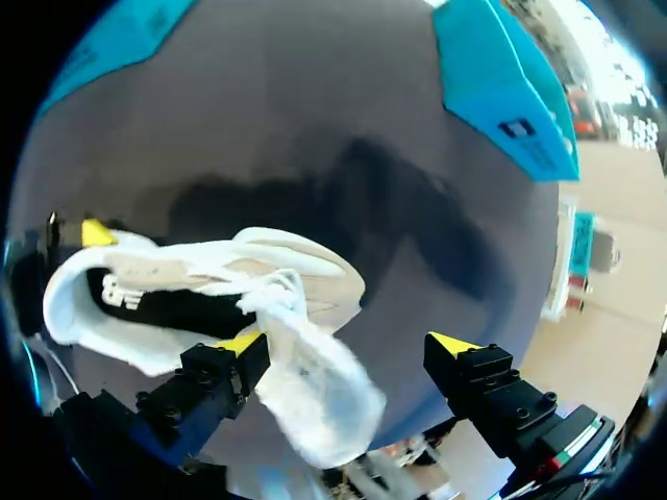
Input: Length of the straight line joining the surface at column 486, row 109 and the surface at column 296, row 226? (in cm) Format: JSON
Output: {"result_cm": 29.9}
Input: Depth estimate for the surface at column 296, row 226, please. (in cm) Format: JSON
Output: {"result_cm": 20.5}
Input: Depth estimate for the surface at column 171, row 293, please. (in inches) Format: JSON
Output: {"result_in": 6.5}
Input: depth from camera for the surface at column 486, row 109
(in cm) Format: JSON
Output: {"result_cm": 20.9}
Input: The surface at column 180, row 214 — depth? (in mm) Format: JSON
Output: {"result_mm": 160}
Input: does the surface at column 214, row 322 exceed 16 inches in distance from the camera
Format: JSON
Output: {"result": false}
